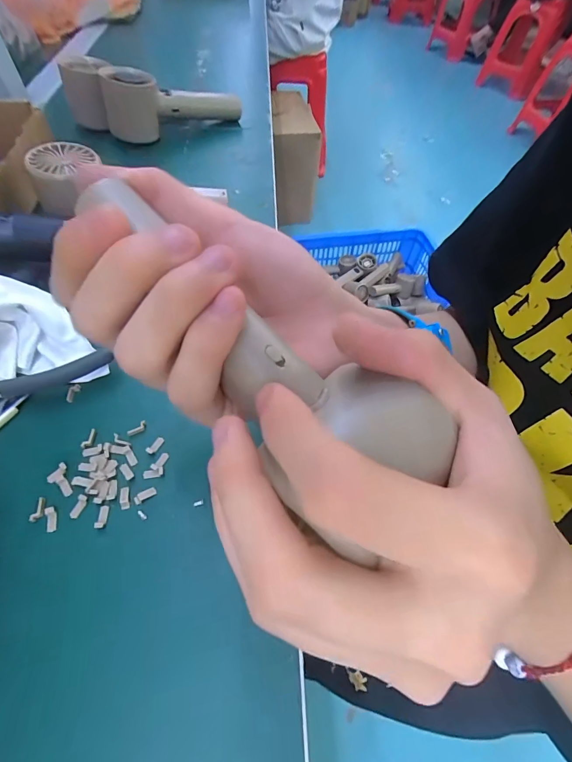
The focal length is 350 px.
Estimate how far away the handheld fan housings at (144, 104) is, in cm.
44.3
